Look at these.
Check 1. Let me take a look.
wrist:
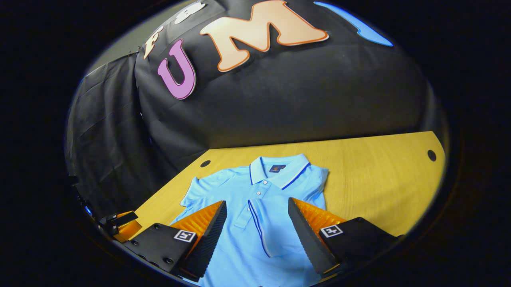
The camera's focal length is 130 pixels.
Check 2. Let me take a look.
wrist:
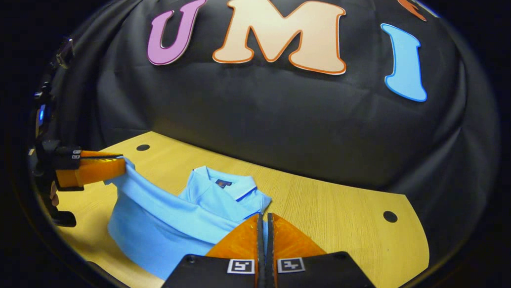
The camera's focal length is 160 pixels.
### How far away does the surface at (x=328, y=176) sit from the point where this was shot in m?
The depth is 0.46 meters.

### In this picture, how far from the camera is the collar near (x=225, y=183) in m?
The collar near (x=225, y=183) sits about 0.40 meters away.

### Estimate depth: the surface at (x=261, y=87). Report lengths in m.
The camera is 0.40 meters from the surface at (x=261, y=87).

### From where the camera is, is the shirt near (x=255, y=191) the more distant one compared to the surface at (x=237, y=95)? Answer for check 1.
no

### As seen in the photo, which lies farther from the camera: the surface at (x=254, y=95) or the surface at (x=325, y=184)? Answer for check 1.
The surface at (x=254, y=95), by depth.

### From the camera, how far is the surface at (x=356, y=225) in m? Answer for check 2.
It's 0.27 meters away.

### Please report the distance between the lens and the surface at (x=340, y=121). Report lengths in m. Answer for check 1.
Roughly 0.31 meters.

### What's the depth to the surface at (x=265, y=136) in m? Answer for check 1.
0.46 meters.

